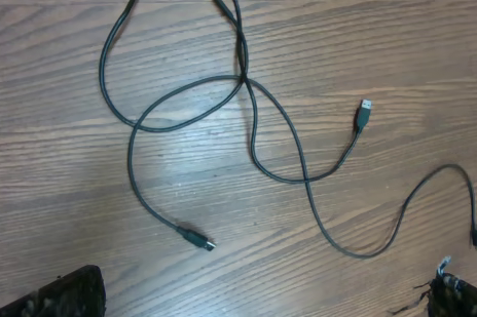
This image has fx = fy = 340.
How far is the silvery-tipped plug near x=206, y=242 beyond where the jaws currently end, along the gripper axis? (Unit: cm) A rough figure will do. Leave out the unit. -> 24
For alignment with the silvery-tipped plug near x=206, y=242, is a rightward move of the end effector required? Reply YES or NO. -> NO
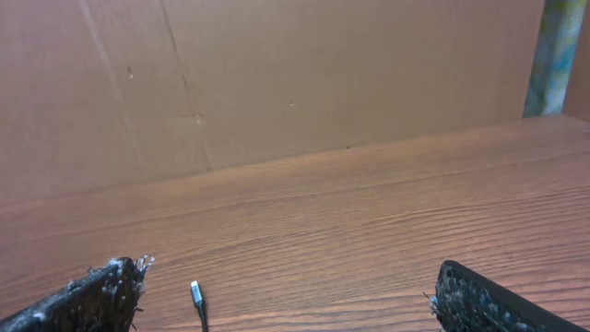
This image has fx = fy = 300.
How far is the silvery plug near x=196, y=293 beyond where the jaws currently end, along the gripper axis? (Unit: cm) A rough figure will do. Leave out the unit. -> 16
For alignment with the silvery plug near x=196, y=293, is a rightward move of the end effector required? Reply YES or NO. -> NO
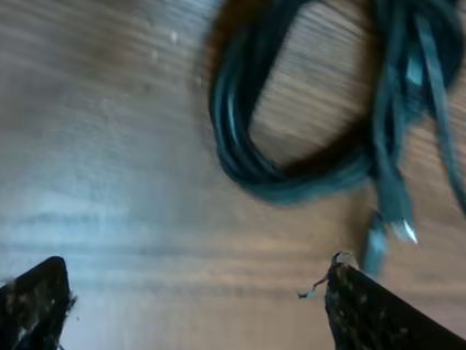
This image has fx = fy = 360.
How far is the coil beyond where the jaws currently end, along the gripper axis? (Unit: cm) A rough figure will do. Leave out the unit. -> 9
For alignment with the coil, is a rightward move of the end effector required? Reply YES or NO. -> YES
